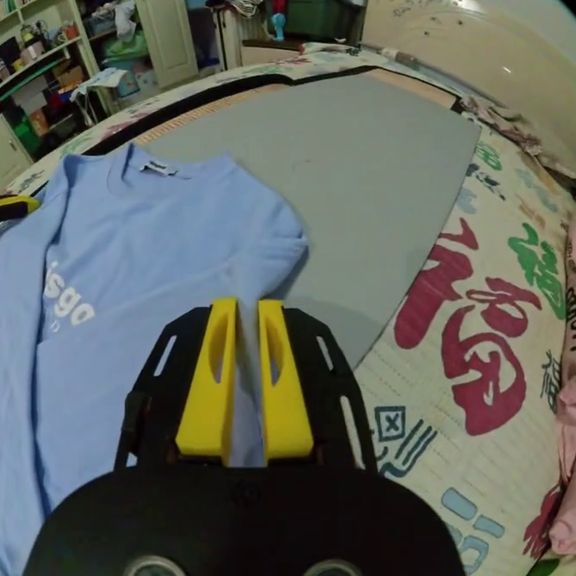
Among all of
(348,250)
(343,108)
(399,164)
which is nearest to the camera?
(348,250)

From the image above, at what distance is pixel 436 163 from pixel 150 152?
71.6 cm

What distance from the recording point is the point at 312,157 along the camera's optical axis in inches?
18.57

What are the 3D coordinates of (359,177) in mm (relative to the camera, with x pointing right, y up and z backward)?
(143, 212, -442)

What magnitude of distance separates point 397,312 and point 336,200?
8.35 inches

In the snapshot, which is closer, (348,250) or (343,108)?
(348,250)

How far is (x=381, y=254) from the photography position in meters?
0.35

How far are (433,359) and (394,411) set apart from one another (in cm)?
8.6

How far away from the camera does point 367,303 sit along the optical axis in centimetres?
30.6

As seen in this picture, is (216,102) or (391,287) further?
(216,102)

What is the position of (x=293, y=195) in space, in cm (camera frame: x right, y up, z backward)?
(1.2, 15.6, -40.2)

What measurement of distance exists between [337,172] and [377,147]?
18.0 centimetres

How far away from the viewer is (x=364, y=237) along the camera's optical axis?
0.36 m

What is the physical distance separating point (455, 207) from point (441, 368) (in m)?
0.35

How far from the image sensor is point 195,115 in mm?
605

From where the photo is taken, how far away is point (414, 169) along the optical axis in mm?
487

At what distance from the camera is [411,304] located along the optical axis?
0.31 m

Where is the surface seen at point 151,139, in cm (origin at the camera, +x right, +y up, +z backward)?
(-36.0, 42.7, -53.7)

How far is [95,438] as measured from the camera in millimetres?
176

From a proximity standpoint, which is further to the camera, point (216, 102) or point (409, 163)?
point (216, 102)

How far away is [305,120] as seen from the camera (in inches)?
22.72

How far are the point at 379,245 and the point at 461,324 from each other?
165 millimetres

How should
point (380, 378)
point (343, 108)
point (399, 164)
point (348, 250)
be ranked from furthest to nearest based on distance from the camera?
point (343, 108), point (399, 164), point (348, 250), point (380, 378)
